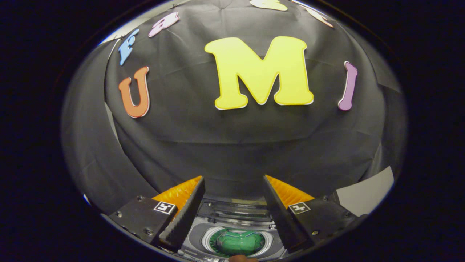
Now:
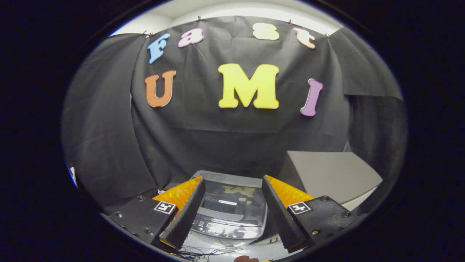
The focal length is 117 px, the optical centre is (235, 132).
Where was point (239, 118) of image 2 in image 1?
[253, 123]
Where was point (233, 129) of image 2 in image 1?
[247, 130]
